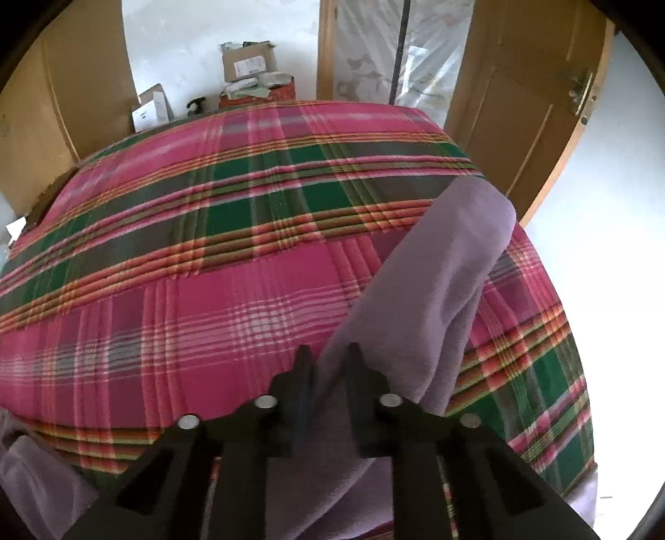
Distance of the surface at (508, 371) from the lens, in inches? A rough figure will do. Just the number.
5
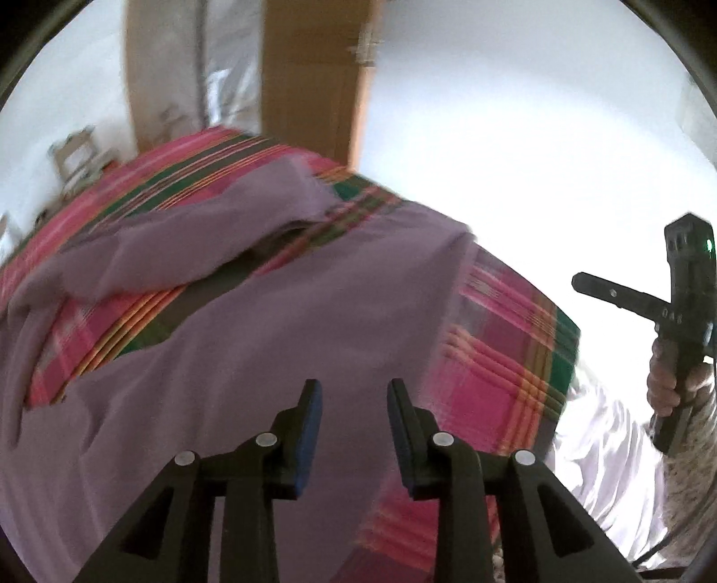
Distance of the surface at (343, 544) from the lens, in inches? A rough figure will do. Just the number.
4
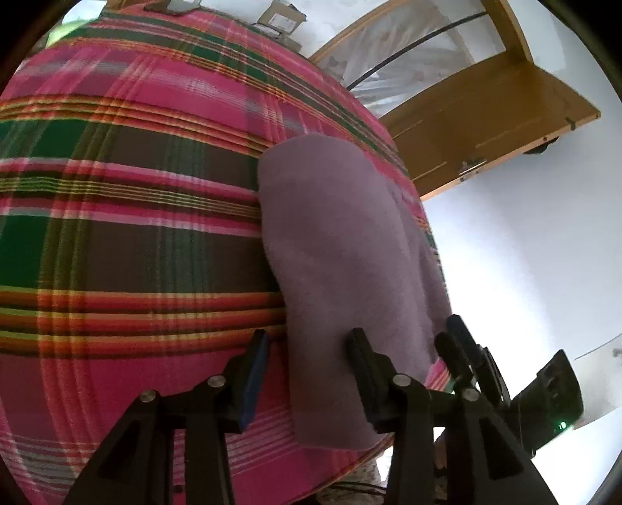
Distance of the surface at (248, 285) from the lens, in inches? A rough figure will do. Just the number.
6
